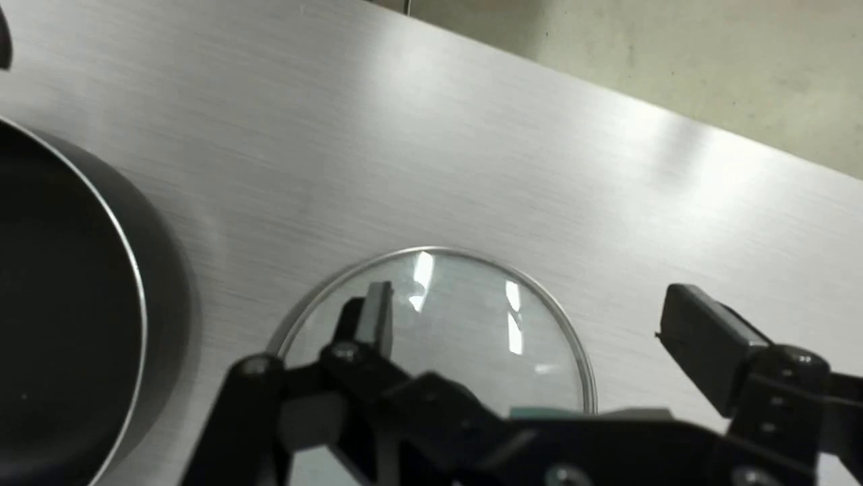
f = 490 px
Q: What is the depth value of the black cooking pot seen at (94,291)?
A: 34.0cm
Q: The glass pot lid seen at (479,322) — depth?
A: 38.3cm
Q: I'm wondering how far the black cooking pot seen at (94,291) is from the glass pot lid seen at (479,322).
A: 27.3cm
